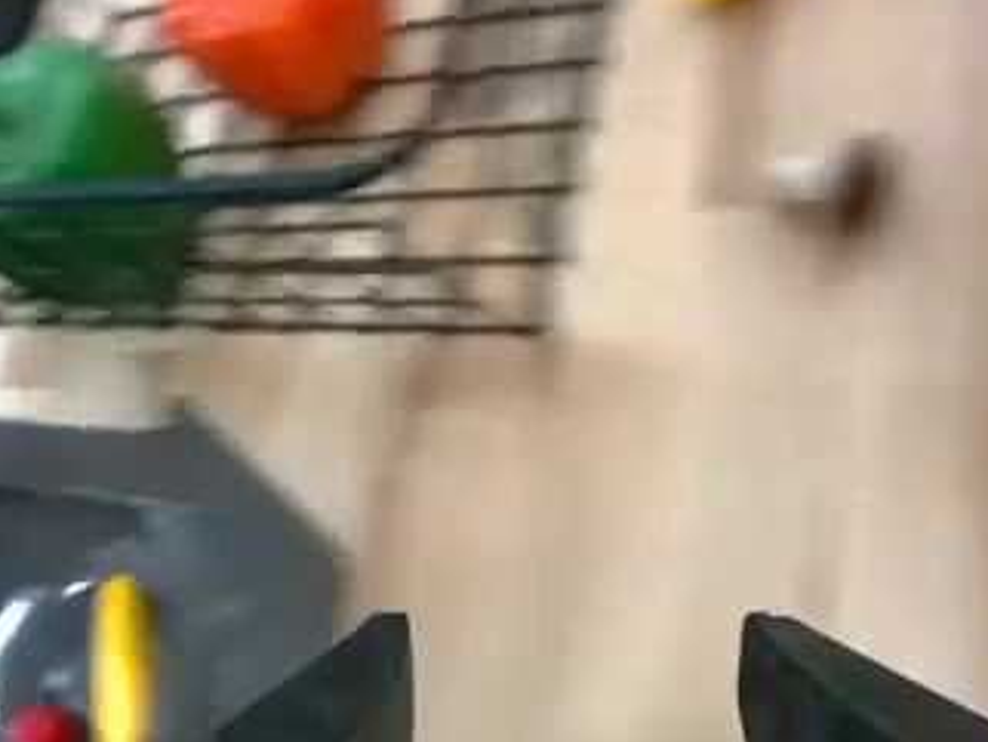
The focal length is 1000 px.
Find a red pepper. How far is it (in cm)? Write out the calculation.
Position in the image: (278, 26)
Opposite edges: (164, 18), (386, 18)
Apparent span = 386 - 164 = 222 px
Actual span ≈ 7.5 cm
Depth = focal length * actual span / apparent span = 1000 * 7.5 / 222 = 33.8 cm
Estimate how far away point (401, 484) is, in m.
0.30
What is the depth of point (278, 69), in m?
0.33
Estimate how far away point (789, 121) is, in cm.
30.1
